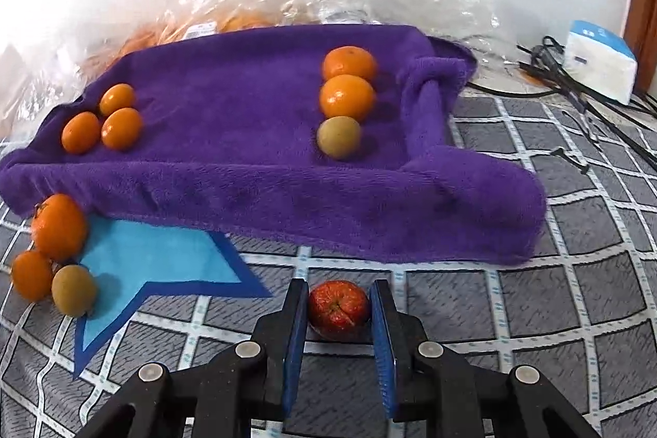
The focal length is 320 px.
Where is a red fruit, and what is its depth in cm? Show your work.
Pixel: (337, 307)
Opposite edges: (339, 280), (339, 341)
Apparent size = 341 - 280 = 61 px
Real size ~ 2.2 cm
Depth = focal length * real size / apparent size = 320 * 2.2 / 61 = 11.5 cm
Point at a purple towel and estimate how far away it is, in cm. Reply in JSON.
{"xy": [227, 155], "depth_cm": 19.0}
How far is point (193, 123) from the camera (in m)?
0.22
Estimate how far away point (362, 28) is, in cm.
25.6
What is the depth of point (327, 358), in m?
0.11
